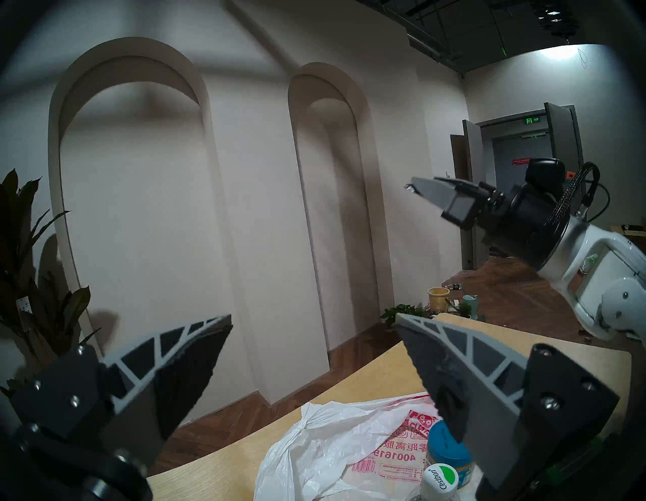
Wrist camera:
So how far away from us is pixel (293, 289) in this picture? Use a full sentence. Looking through the camera, pixel (293, 289) is about 1.57 m away.
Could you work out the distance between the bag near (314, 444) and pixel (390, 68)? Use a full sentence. Between the bag near (314, 444) and pixel (390, 68), the distance is 2.77 m.
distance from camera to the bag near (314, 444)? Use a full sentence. Relative to the camera, the bag near (314, 444) sits at a depth of 0.36 m.
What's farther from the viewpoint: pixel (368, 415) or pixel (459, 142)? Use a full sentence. Comparing pixel (368, 415) with pixel (459, 142), the object at greater depth is pixel (459, 142).
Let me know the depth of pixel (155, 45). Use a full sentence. Measured from the camera, pixel (155, 45) is 1.05 m away.
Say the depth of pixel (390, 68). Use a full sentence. From where the picture was taken, pixel (390, 68) is about 2.12 m away.
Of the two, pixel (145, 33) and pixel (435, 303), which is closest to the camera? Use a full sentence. Pixel (145, 33) and pixel (435, 303) differ in depth, and the closer of them is pixel (145, 33).
